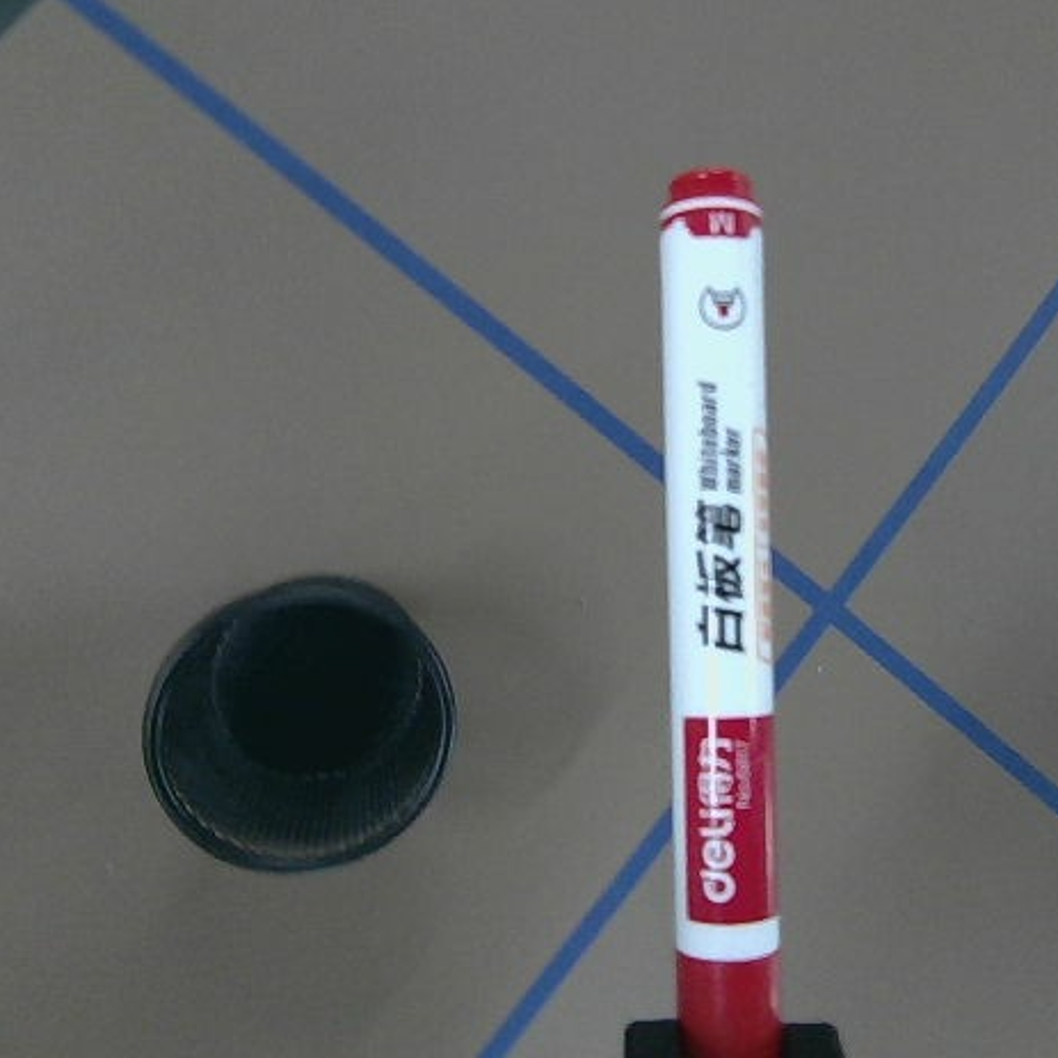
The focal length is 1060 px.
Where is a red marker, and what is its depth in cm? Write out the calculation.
Pixel: (727, 922)
Opposite edges: (670, 614), (771, 612)
Span in the image = sqrt((771 - 670)**2 + (614 - 612)**2) = 101 px
Physical span ~ 1.4 cm
Depth = focal length * physical span / span in the image = 1060 * 1.4 / 101 = 14.7 cm
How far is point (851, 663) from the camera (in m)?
0.488
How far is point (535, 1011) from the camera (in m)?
0.455
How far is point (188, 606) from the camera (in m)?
0.422
